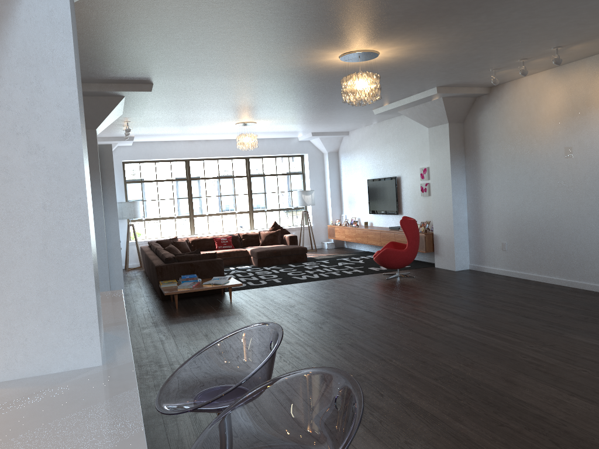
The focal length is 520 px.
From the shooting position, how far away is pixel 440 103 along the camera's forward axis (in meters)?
8.48

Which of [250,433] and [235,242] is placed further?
[235,242]

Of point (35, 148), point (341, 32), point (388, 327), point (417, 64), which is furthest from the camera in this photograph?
point (417, 64)

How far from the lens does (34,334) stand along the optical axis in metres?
2.05

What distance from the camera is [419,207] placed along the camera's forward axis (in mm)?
10409

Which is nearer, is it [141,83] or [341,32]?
[341,32]

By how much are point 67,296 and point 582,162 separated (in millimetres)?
6663

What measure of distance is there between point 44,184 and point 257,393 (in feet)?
3.94

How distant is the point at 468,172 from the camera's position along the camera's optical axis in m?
8.89

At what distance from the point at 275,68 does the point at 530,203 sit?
168 inches

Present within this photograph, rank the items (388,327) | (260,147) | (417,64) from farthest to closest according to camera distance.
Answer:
(260,147) → (417,64) → (388,327)

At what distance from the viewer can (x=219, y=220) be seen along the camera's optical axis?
1345cm

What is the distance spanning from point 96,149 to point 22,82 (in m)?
5.21

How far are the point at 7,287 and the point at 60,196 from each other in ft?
1.32

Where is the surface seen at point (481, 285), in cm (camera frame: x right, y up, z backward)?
(265, -89, -758)

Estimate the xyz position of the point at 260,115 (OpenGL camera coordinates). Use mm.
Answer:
(-726, 2006, -9537)

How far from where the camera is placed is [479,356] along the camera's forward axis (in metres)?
4.51

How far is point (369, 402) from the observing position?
3687 mm

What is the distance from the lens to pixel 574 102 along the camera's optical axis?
6.79m

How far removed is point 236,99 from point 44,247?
6.09 meters

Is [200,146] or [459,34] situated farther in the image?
[200,146]

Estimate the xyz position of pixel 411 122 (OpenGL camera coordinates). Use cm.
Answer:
(225, 205, -1042)

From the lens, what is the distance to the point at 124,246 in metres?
12.3
